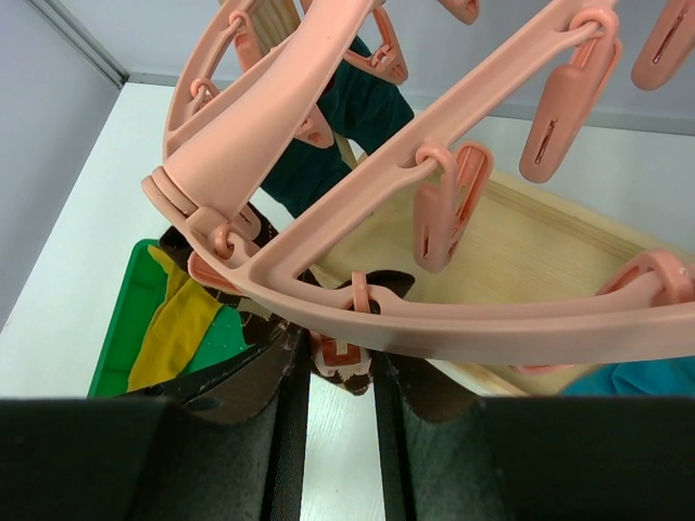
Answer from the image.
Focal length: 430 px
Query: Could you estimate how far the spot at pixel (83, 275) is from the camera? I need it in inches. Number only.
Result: 27.4
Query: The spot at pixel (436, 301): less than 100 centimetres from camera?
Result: yep
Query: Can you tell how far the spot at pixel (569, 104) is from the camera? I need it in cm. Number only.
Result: 14.7
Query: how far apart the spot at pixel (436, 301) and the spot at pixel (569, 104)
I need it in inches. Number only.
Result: 16.2
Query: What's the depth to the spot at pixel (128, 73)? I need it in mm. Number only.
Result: 844
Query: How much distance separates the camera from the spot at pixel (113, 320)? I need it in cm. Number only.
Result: 58.1
